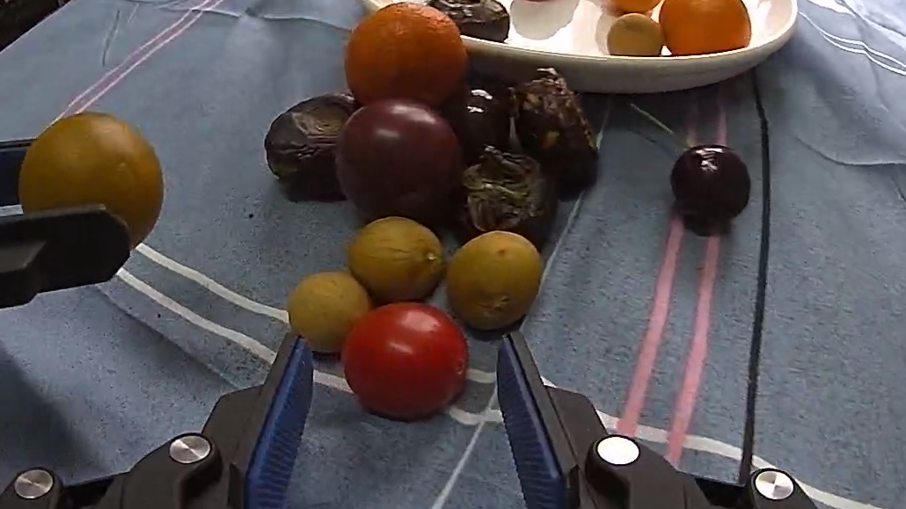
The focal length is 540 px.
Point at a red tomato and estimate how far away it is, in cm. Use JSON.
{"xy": [405, 356], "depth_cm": 12.5}
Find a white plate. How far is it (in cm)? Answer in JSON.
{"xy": [561, 34], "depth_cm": 25.7}
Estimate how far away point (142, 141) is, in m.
0.125
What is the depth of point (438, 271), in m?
0.155
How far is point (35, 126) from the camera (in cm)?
27.0
